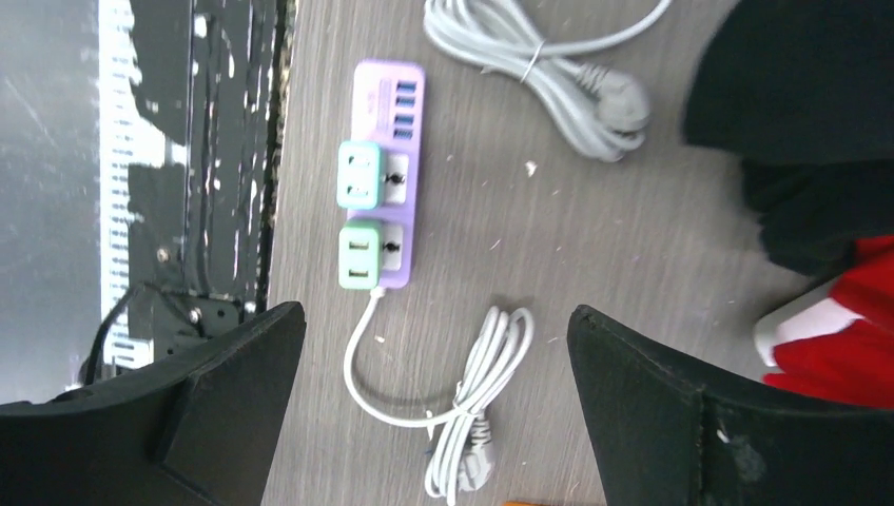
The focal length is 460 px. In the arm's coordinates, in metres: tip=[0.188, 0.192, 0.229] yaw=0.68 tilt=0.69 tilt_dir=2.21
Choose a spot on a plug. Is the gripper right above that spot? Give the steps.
Plug: pixel (362, 155)
Where the gripper would land: (426, 232)
Error right in the image ≈ -0.040 m
Error up in the image ≈ 0.055 m
Image right, in the arm's axes = (cos(yaw), sin(yaw)) = (cos(0.68), sin(0.68)) = (0.778, 0.629)
Image up, in the arm's axes = (-sin(yaw), cos(yaw)) = (-0.629, 0.778)
Move = error right × image right + error up × image up = -0.040 × (0.778, 0.629) + 0.055 × (-0.629, 0.778) = (-0.066, 0.018) m
Goal = tip + move = (0.188, 0.192) + (-0.066, 0.018) = (0.122, 0.210) m
Distance to move = √((-0.066)² + 0.018²) = 0.068 m
Lined up (within 0.02 m)? 0.068 ≥ 0.02, so no
